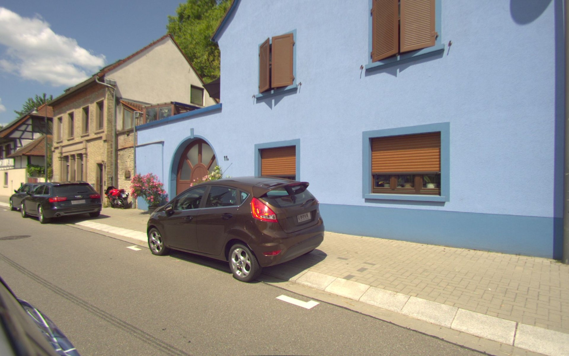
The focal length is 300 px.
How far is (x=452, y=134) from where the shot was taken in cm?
568

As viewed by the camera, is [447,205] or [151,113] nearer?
[447,205]

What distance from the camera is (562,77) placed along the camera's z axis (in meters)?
4.67

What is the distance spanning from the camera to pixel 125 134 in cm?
1578

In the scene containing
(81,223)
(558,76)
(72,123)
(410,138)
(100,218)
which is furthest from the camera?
(72,123)

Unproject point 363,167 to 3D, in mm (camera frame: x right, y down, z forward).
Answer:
(1929, -223, 6875)

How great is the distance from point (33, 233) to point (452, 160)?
11044 millimetres

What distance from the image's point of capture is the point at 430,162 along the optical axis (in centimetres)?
607

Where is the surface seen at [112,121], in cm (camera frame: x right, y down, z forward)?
(-923, -296, 1631)

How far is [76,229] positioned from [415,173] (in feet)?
31.9

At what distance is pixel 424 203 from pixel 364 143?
5.93 feet

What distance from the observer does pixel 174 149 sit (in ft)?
40.6

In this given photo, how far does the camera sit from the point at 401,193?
251 inches

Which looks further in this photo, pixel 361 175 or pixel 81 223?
pixel 81 223

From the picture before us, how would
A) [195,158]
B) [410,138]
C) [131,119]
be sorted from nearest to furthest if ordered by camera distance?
[410,138]
[195,158]
[131,119]

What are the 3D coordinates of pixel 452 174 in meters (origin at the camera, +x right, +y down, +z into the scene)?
(3.29, -0.05, 5.66)

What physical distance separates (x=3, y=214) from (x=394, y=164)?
57.0 feet

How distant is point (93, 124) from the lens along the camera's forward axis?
56.6ft

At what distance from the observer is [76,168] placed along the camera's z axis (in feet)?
62.5

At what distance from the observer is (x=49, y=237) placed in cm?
785

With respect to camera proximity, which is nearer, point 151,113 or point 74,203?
point 74,203

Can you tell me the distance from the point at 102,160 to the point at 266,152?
1184 centimetres

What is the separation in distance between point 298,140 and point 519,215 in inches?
196
